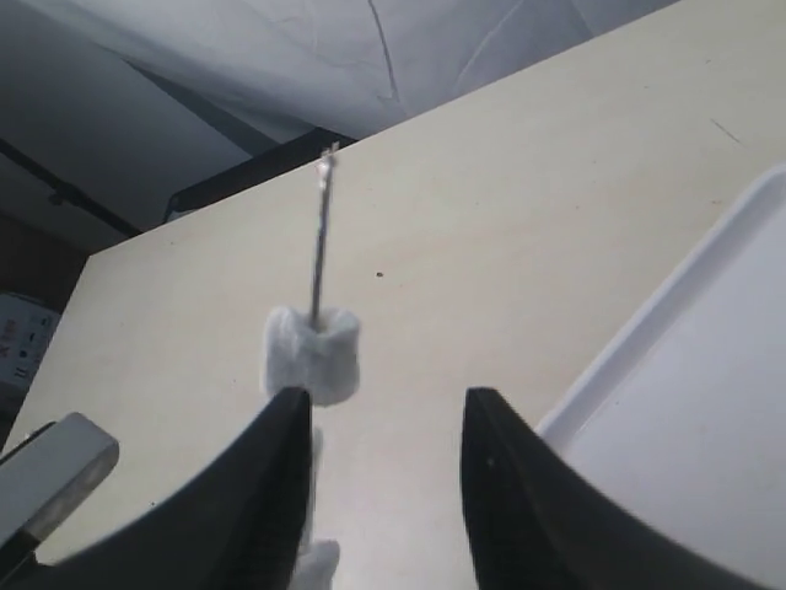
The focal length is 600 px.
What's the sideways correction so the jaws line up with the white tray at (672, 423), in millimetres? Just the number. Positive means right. 149
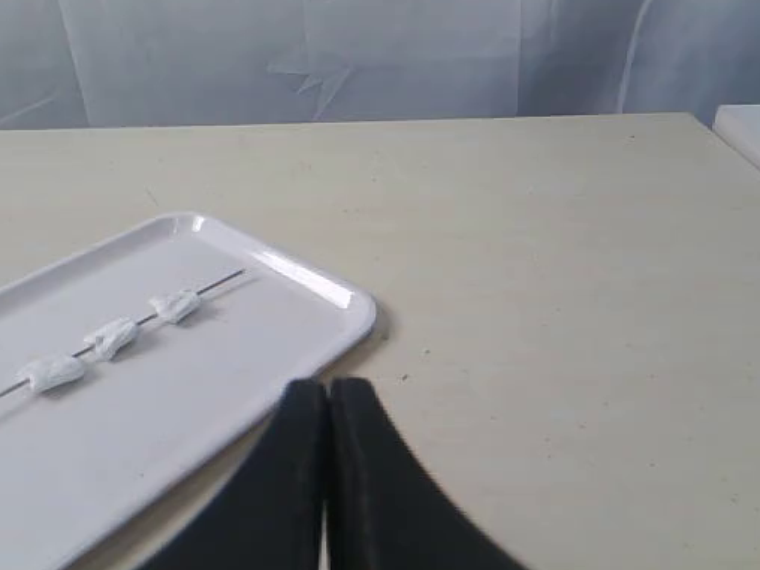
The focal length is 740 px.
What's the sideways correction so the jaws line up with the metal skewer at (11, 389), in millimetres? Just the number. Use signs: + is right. -164
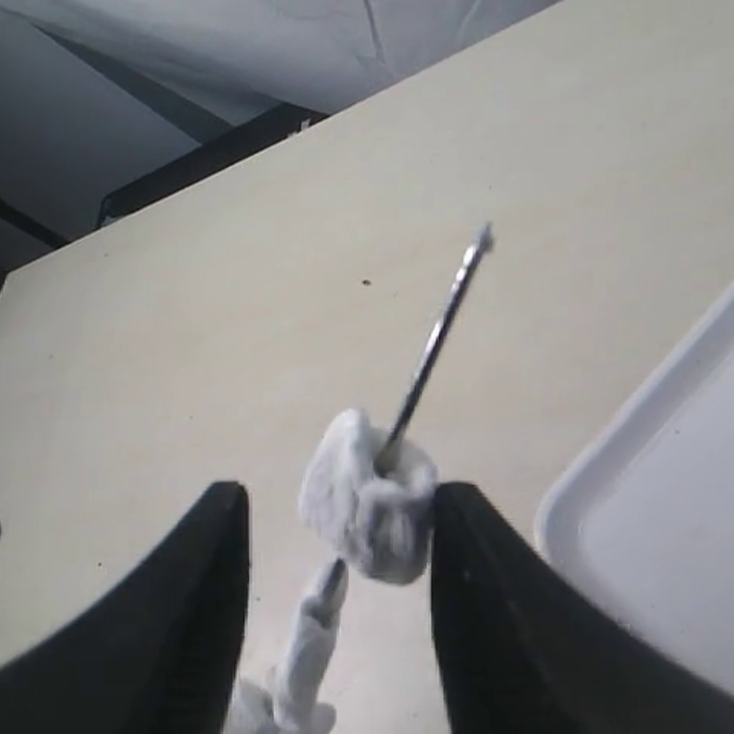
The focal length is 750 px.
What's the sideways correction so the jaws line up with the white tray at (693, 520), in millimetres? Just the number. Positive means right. 145
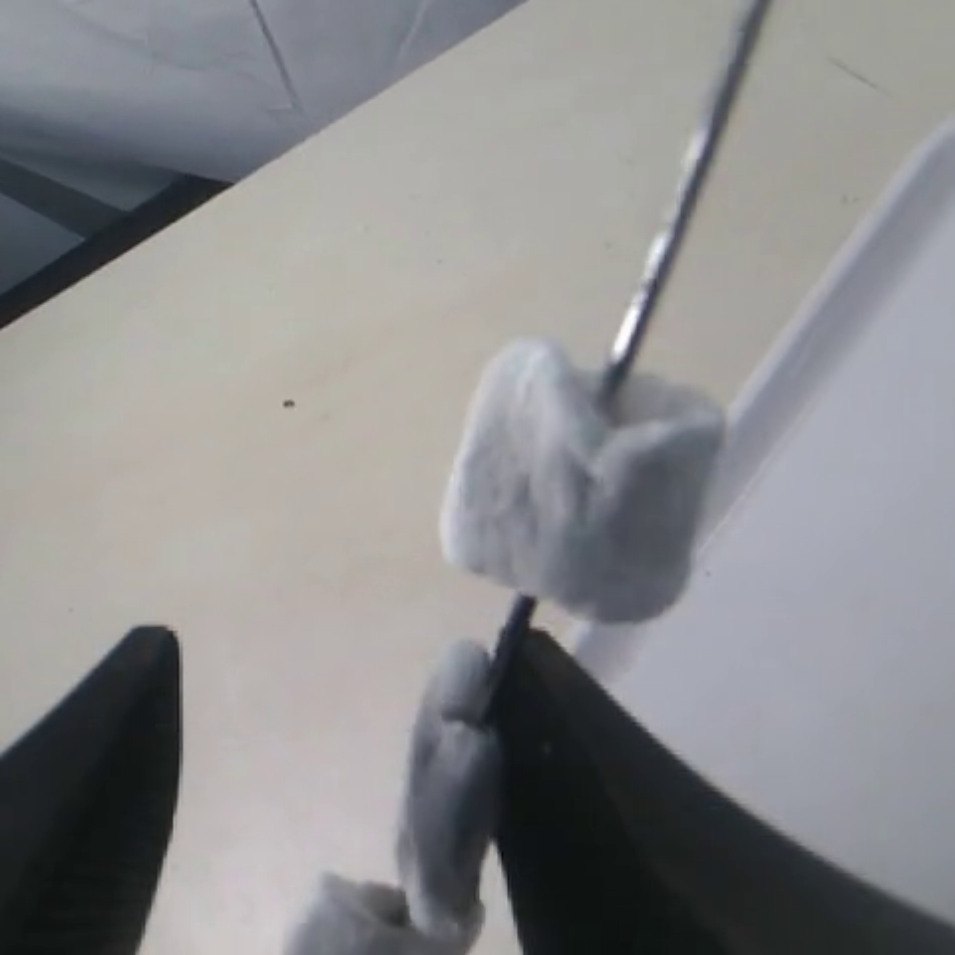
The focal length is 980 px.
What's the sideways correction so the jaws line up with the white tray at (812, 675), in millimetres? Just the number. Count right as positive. 133
